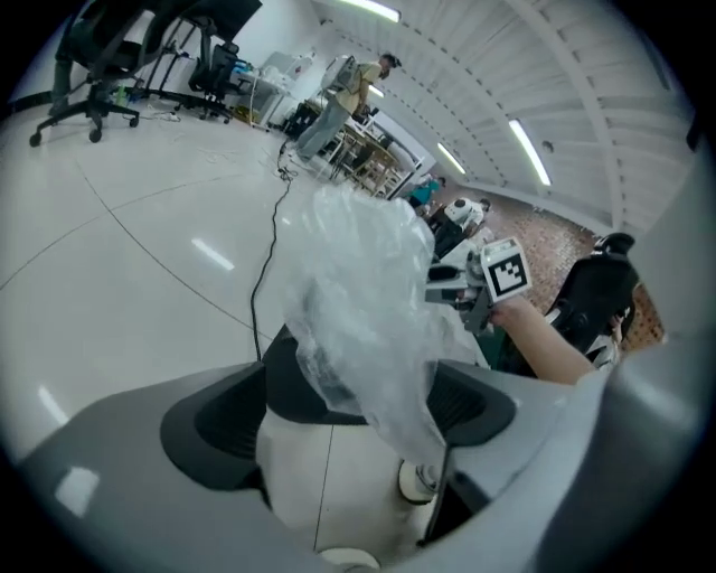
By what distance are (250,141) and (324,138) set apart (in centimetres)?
90.2

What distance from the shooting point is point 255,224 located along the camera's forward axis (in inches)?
22.05

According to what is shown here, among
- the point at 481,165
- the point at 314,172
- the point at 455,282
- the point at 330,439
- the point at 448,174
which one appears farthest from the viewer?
the point at 448,174

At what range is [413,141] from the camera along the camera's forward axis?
4302 millimetres

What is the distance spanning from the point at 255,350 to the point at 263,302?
0.420ft

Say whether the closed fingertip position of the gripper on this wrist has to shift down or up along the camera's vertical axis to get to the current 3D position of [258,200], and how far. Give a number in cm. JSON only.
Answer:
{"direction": "up", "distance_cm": 44.1}

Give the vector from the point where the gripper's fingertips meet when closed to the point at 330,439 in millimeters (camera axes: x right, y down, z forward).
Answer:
(-60, 287, 181)

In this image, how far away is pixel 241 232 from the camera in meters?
0.49

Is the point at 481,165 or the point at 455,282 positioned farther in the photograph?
the point at 481,165

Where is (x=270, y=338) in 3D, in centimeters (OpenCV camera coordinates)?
(-19.1, 12.4, 35.0)

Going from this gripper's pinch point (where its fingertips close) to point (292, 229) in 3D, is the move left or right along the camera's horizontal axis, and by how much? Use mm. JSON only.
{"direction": "left", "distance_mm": 282}

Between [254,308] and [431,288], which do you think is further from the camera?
[254,308]

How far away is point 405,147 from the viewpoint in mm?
4380

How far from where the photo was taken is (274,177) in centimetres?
98.0

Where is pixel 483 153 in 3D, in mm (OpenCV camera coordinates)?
(3245, -3276, 2974)

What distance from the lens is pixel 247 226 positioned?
52.6cm

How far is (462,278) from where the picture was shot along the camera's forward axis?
24.4cm

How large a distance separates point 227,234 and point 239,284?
20.2cm

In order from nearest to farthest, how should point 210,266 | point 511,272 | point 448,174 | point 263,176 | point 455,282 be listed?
1. point 511,272
2. point 455,282
3. point 210,266
4. point 263,176
5. point 448,174

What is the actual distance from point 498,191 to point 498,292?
17.494 ft

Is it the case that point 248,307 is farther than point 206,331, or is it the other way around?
point 248,307

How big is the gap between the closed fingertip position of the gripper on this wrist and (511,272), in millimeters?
225

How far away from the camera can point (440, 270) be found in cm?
30.5

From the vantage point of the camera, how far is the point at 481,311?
0.23 meters

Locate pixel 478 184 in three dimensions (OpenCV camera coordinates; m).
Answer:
(3.863, -3.130, 4.116)

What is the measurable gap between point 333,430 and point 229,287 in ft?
1.36

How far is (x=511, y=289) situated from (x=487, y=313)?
2.33 inches
